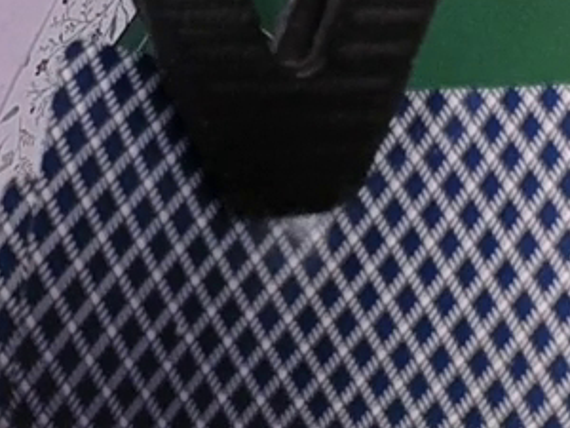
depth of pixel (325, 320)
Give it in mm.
Roughly 60 mm from the viewpoint.

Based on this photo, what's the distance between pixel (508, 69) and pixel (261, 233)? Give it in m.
About 0.324 m apart.

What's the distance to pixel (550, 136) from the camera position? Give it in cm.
Looks like 6.1 cm.

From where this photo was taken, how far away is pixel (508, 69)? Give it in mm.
Maybe 347 mm.

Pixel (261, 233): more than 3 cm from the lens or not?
yes

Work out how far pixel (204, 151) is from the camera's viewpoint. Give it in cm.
Pixel (204, 151) sits about 6.3 cm away.

